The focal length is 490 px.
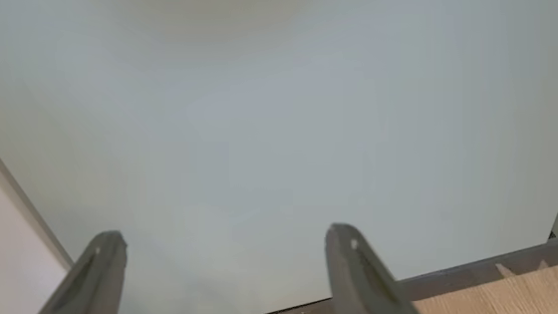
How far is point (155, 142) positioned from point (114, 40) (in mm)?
73

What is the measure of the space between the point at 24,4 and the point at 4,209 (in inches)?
5.92

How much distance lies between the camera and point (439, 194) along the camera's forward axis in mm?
406

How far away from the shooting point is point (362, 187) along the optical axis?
381 mm

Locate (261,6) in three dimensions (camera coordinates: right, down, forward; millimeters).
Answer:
(-9, -81, 266)

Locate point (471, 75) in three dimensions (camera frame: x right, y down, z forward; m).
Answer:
(0.126, -0.053, 0.332)

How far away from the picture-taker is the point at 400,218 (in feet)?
1.367

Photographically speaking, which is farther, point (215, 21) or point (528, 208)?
point (528, 208)

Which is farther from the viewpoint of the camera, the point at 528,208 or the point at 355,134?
the point at 528,208

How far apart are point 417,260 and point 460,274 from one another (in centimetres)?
13.5

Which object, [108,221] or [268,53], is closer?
[268,53]

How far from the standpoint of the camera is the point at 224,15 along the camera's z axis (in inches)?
10.43

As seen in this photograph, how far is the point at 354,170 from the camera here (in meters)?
0.365

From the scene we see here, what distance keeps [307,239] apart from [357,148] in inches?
3.90

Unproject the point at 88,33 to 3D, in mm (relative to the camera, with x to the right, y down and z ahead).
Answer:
(-101, -66, 252)

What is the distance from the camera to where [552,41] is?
1.077 feet

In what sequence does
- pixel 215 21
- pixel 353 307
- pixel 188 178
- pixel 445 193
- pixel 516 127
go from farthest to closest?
pixel 445 193 > pixel 516 127 > pixel 188 178 > pixel 215 21 > pixel 353 307

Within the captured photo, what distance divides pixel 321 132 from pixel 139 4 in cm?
14.7

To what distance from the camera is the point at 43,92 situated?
0.874 feet

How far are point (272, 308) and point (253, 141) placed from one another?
0.210 meters

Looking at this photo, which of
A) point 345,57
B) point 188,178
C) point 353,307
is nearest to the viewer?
point 353,307

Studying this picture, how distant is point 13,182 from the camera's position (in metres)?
0.311

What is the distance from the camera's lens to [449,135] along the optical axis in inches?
14.33
